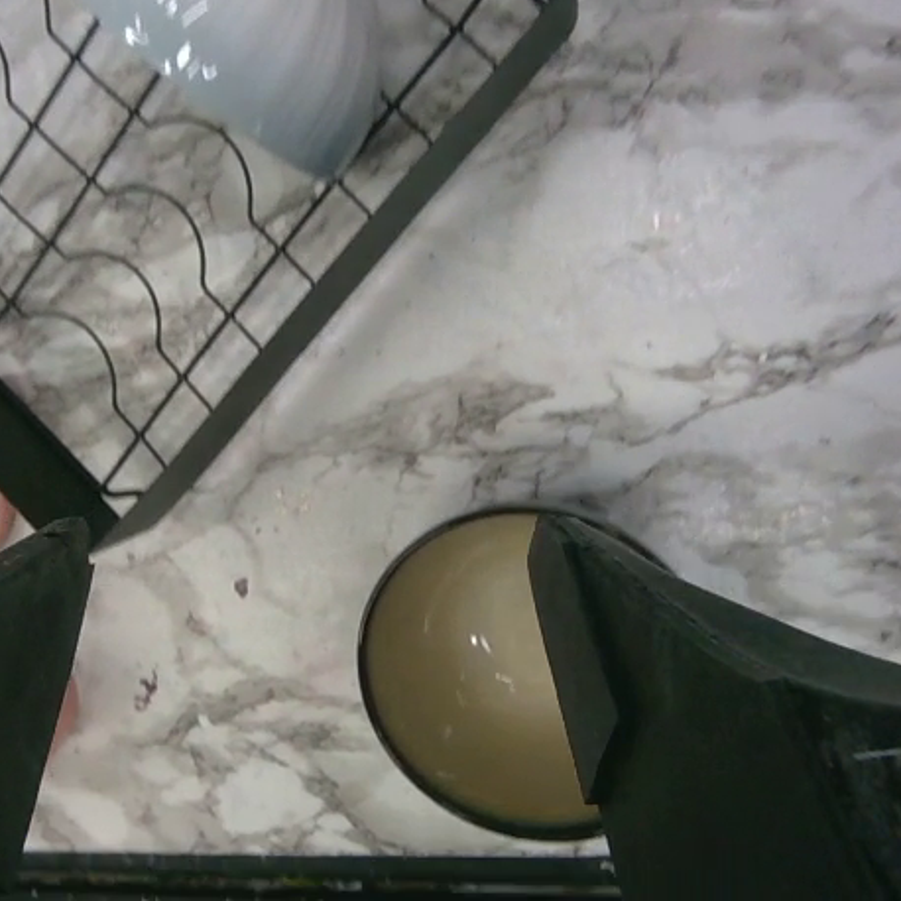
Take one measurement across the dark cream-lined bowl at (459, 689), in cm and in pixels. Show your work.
True size ~ 11.5 cm
Edge pixels: (439, 528), (494, 829)
Size in pixels = sqrt((494 - 439)**2 + (829 - 528)**2) = 306 px
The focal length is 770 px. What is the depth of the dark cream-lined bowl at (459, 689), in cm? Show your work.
Depth = focal length * true size / size in pixels = 770 * 11.5 / 306 = 28.9 cm
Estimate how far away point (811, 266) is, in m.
0.28
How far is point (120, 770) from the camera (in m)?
0.41
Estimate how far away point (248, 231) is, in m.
0.34
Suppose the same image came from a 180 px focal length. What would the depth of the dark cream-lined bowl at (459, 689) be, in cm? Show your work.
Depth = focal length * true size / size in pixels = 180 * 11.5 / 306 = 6.8 cm
